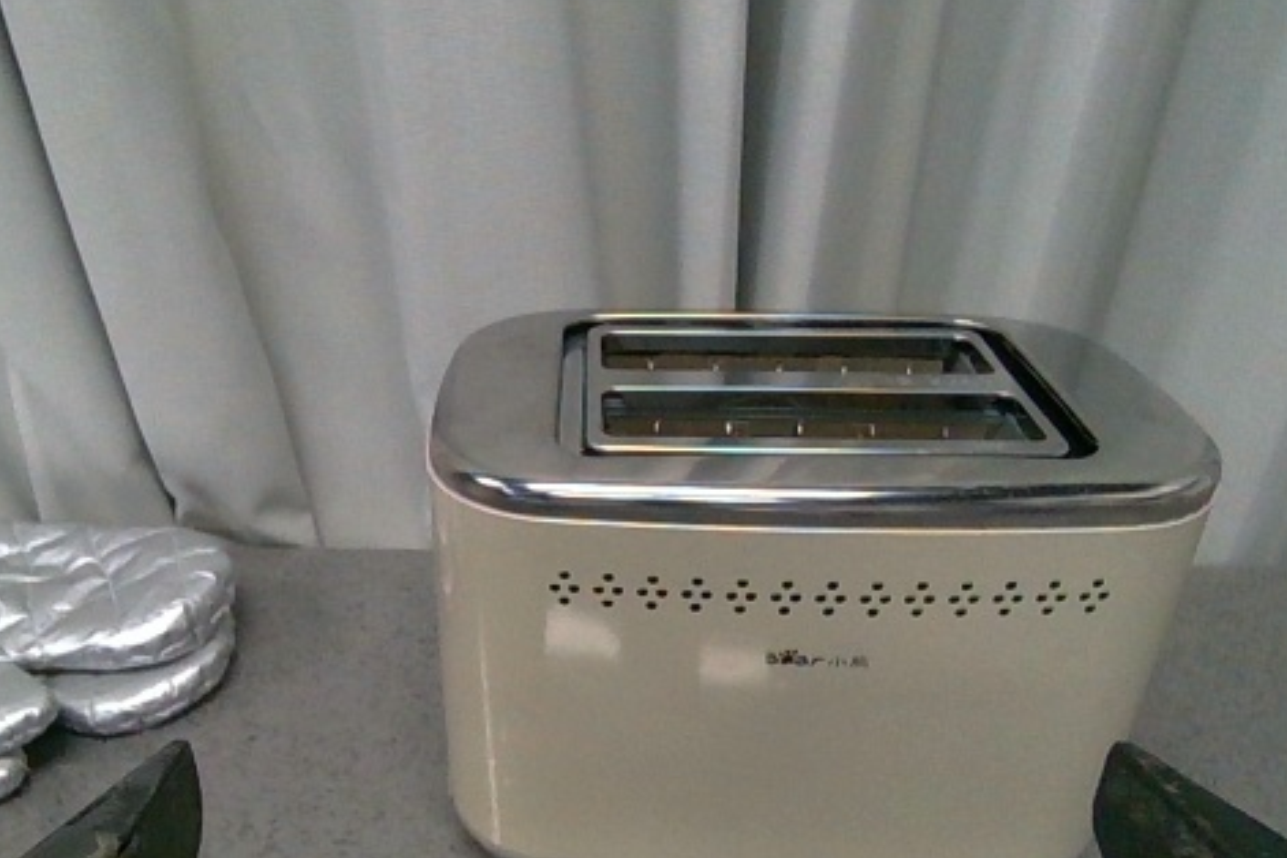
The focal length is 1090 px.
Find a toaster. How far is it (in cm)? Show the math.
Pixel: (823, 610)
Edge pixels: (440, 596), (1172, 612)
Apparent size = √((1172 − 440)² + (612 − 596)²) = 732 px
Physical size ≈ 23.1 cm
Distance = focal length × physical size ÷ apparent size = 1090 × 23.1 ÷ 732 = 34.4 cm
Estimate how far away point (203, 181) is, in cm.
52.0
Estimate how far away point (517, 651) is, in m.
0.348
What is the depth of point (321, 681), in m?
0.521
